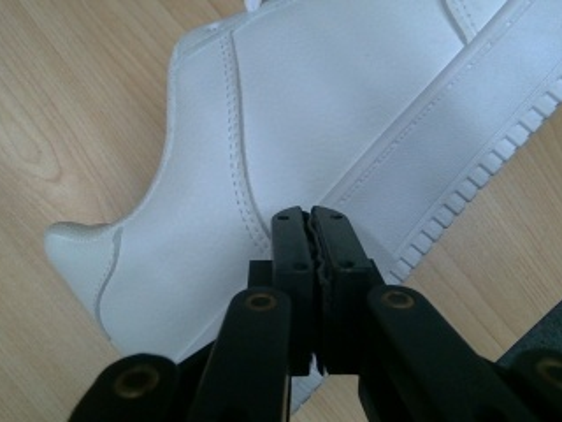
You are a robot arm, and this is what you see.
Checking the surface at (60,181) against the surface at (280,57), the one with less depth is the surface at (280,57).
The real-world distance between the surface at (90,377) and the surface at (308,197) is approximately 14.9 centimeters.
Comparing the surface at (7,370) with the surface at (541,30), the object at greater depth is the surface at (7,370).
The photo places the surface at (90,377) at a depth of 18.4 centimeters.
As the crow flies, the surface at (7,370) to the surface at (60,181) is 9.4 centimeters.
The estimated depth of the surface at (422,113) from the camera is 11.0 centimeters.
